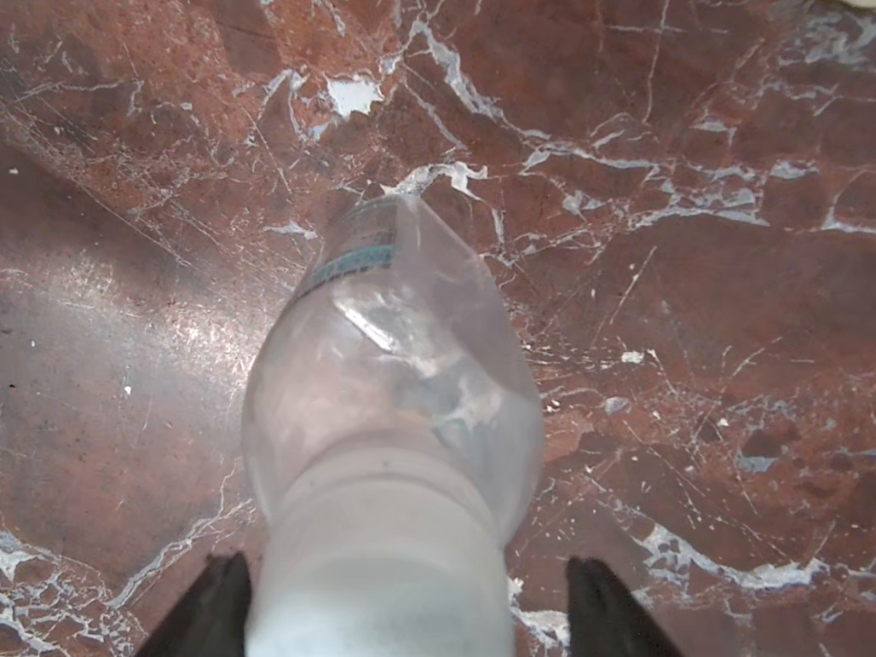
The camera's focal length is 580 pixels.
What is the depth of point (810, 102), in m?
0.222
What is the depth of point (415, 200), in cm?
23.2
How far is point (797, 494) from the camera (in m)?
0.265
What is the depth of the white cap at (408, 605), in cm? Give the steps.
Physical span ~ 3.7 cm
Edges: (253, 605), (508, 605)
Span in pixels = 508 - 253 = 255 px
Depth = focal length * physical span / span in pixels = 580 * 3.7 / 255 = 8.4 cm
